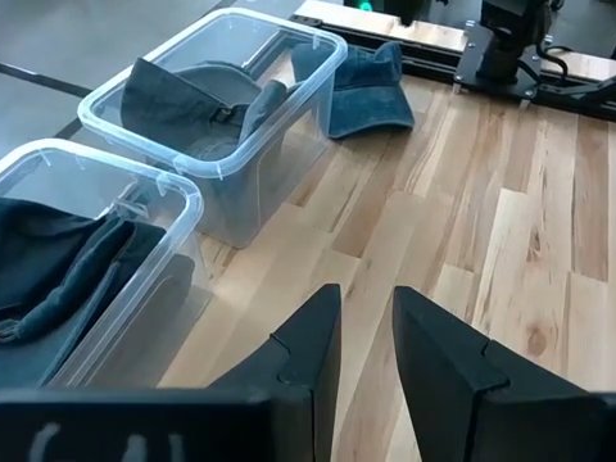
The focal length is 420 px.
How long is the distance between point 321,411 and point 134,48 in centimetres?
268.7

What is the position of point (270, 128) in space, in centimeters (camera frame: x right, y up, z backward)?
(-3.4, 9.4, -38.8)

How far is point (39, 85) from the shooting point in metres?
2.16

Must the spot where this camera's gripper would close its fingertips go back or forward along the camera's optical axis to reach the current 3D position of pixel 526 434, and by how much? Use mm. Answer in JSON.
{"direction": "back", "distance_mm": 62}

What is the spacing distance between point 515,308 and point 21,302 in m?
0.45

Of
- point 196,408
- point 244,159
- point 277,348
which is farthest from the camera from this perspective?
point 244,159

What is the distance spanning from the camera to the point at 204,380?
0.40 metres

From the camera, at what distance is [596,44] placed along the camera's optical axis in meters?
2.26

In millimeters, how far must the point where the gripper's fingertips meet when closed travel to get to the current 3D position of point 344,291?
342

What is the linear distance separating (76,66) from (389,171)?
230.1cm

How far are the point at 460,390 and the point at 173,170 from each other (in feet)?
1.12

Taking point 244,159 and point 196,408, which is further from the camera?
point 244,159

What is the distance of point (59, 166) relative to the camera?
0.39 m

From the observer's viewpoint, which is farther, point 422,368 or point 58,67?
point 58,67

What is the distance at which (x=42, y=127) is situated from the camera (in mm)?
1953

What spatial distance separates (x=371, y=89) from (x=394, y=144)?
0.278ft

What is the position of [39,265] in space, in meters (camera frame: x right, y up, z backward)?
(-0.227, -0.029, -0.365)

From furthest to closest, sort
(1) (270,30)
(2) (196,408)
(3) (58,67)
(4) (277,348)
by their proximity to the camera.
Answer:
1. (3) (58,67)
2. (1) (270,30)
3. (4) (277,348)
4. (2) (196,408)

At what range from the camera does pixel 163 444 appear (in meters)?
0.04

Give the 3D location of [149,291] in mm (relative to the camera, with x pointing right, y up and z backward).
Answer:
(-114, -44, -308)

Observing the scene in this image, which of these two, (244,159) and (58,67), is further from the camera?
(58,67)

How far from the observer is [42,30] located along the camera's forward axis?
2506mm

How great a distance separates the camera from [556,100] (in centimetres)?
62.0

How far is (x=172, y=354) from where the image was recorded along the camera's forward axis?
405 mm

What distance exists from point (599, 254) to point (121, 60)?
8.011 feet

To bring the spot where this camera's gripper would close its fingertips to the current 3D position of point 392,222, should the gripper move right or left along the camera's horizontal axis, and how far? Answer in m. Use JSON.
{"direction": "right", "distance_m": 0.086}

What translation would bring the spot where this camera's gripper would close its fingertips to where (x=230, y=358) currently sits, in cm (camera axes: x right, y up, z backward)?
(-9.2, -10.4, -29.9)
